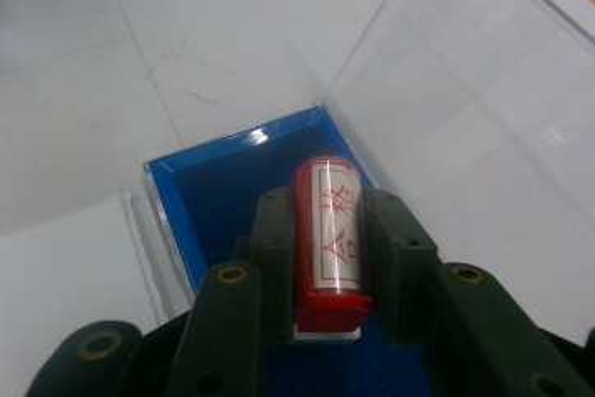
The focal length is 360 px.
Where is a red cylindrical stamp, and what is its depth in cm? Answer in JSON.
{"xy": [333, 301], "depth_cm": 7.9}
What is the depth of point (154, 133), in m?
0.175
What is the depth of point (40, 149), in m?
0.166
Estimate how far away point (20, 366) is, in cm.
12.4
